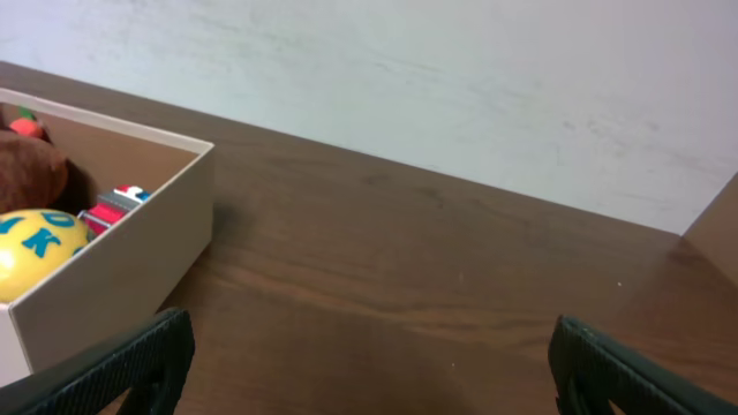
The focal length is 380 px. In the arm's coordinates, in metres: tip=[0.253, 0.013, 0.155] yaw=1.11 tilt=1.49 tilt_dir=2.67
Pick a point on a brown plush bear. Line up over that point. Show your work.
Brown plush bear: at (35, 173)
Where the gripper would land: below the image
Offset right in the image ≈ -0.227 m
Offset up in the image ≈ 0.173 m
Image right, in the arm's axes = (cos(yaw), sin(yaw)) = (cos(1.11), sin(1.11)) = (0.445, 0.896)
Image up, in the arm's axes = (-sin(yaw), cos(yaw)) = (-0.896, 0.445)
Move = offset right × image right + offset up × image up = -0.227 × (0.445, 0.896) + 0.173 × (-0.896, 0.445) = (-0.256, -0.126) m
Goal = tip + move = (0.253, 0.013) + (-0.256, -0.126) = (-0.003, -0.113) m
Distance to move = √((-0.256)² + (-0.126)²) = 0.285 m
Lined up before moving (within 0.02 m)? 0.285 ≥ 0.02, so no
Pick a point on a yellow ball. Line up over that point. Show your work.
Yellow ball: at (42, 232)
Where the gripper would land: below the image
Offset right in the image ≈ -0.160 m
Offset up in the image ≈ 0.093 m
Image right, in the arm's axes = (cos(yaw), sin(yaw)) = (cos(1.11), sin(1.11)) = (0.445, 0.896)
Image up, in the arm's axes = (-sin(yaw), cos(yaw)) = (-0.896, 0.445)
Move = offset right × image right + offset up × image up = -0.160 × (0.445, 0.896) + 0.093 × (-0.896, 0.445) = (-0.155, -0.102) m
Goal = tip + move = (0.253, 0.013) + (-0.155, -0.102) = (0.098, -0.089) m
Distance to move = √((-0.155)² + (-0.102)²) = 0.186 m
Lined up before moving (within 0.02 m)? 0.186 ≥ 0.02, so no
